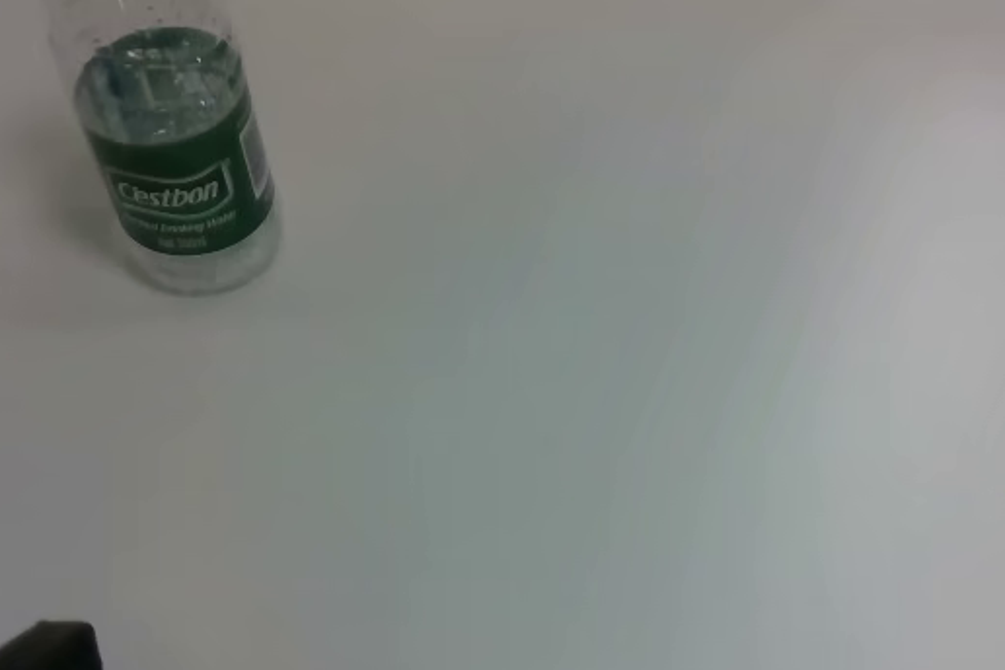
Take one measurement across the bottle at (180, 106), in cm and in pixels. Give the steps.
Real size: about 5.4 cm
Endpoints: (86, 138), (249, 84)
Apparent size = sqrt((249 - 86)^2 + (138 - 84)^2) = 172 px
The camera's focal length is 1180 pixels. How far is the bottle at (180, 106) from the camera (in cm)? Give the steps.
Distance = focal length * real size / apparent size = 1180 * 5.4 / 172 = 37.0 cm
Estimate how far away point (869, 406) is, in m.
0.441
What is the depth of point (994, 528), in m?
0.414
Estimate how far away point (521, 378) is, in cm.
43.1
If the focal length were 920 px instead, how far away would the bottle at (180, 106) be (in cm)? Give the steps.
Distance = focal length * real size / apparent size = 920 * 5.4 / 172 = 28.9 cm
